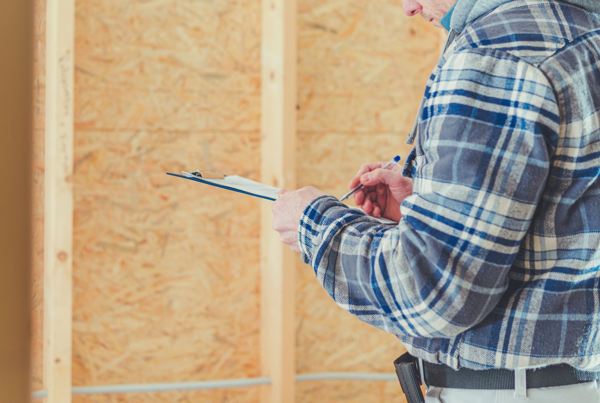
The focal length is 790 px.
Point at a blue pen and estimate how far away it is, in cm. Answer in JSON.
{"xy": [362, 186], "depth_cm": 122.0}
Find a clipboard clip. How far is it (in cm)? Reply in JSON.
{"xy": [204, 174], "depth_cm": 107.8}
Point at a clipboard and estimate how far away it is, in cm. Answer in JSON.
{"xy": [244, 186], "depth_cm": 108.3}
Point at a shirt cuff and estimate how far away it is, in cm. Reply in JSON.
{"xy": [314, 224], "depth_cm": 92.3}
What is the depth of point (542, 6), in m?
0.882
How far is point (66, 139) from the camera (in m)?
1.654
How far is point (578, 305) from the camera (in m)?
0.871
